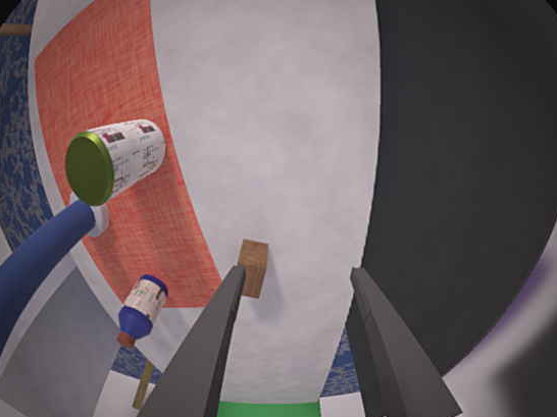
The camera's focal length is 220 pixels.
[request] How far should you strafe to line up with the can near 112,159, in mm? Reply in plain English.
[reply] The arm's lateral step to align the jaws with the can near 112,159 is 155 mm left.
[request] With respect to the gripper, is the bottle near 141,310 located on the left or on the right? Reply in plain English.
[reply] To grasp the bottle near 141,310, the jaws have to slide left.
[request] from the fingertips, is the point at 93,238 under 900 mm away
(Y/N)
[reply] Y
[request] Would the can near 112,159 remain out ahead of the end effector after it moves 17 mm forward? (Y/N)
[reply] Y
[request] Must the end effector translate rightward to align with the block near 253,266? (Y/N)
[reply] N
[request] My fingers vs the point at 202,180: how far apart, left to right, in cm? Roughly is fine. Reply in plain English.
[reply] I need to move sideways to line up with the point at 202,180, and the move is 12 cm left.
